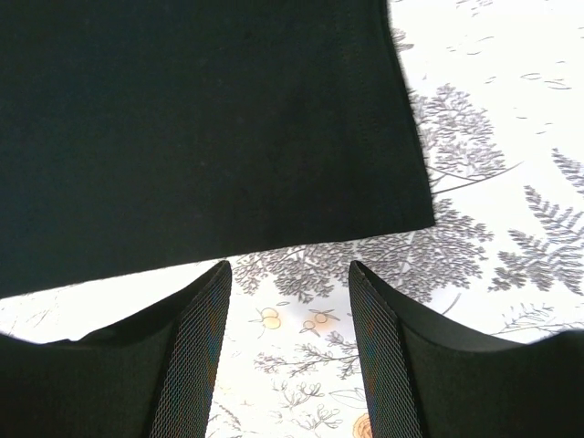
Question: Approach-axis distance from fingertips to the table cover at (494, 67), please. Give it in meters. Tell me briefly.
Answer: 0.058 m.

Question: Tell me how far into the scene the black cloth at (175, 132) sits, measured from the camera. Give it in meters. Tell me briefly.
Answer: Close to 0.182 m.

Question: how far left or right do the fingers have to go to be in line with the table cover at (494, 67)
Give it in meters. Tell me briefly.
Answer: Maybe 0.082 m to the right.

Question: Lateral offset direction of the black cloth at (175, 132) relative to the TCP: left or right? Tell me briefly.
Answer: I'd say left.

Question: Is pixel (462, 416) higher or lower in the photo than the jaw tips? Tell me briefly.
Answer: Pixel (462, 416) is lower in the photo.

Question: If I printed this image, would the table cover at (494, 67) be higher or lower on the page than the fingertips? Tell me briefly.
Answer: The table cover at (494, 67) is higher in the image.

